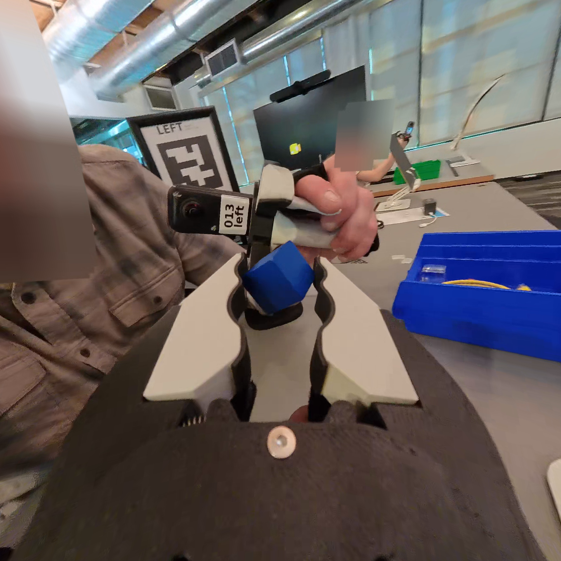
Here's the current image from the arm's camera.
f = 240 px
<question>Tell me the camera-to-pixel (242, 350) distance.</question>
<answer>Looks like 2.9 inches.</answer>
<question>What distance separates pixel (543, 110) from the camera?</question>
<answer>I'd say 129.7 inches.</answer>
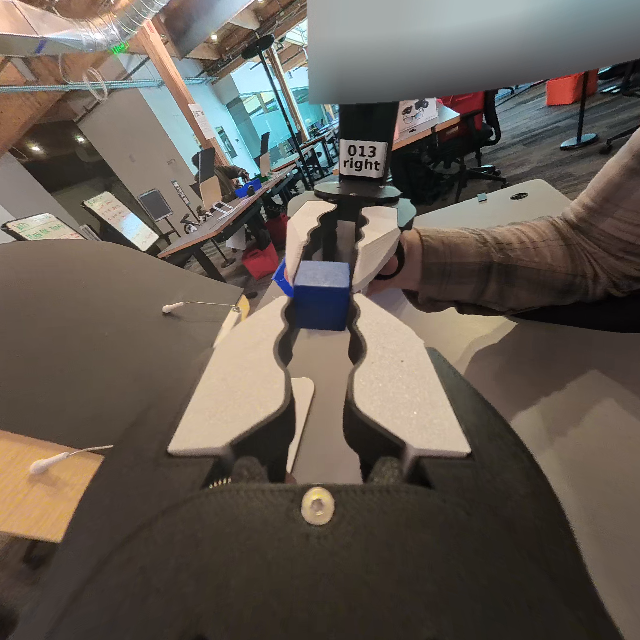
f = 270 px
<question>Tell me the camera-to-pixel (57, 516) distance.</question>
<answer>Looks like 7.6 inches.</answer>
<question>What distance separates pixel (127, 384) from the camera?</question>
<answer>I'd say 10.7 inches.</answer>
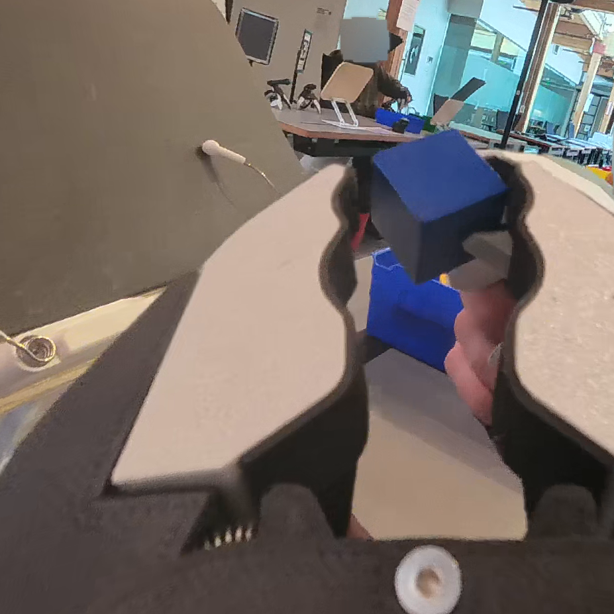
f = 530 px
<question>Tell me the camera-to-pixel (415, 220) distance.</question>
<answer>Looks like 4.6 inches.</answer>
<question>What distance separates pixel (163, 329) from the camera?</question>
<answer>I'd say 3.5 inches.</answer>
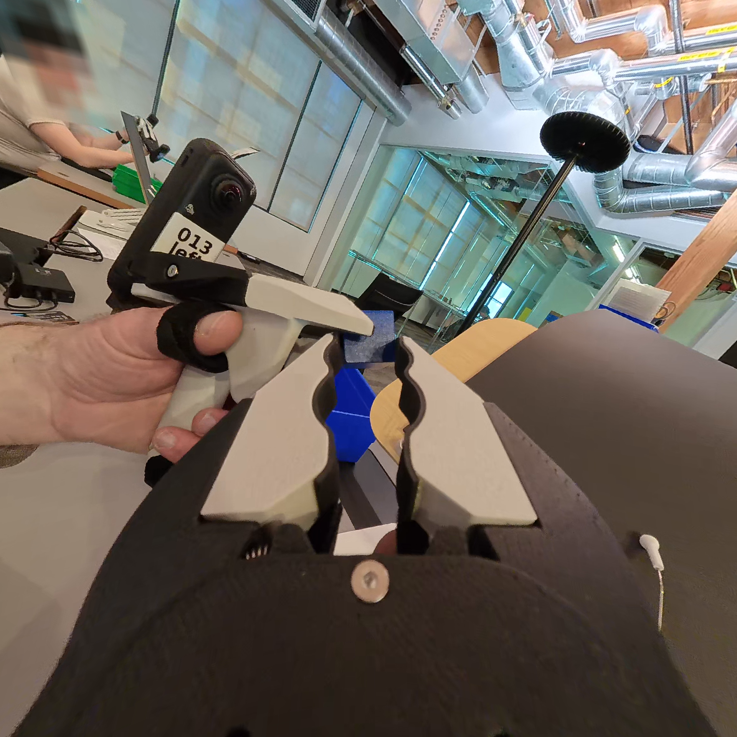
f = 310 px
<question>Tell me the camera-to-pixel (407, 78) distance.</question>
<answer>Looks like 168.4 inches.</answer>
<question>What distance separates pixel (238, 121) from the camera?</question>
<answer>I'd say 156.3 inches.</answer>
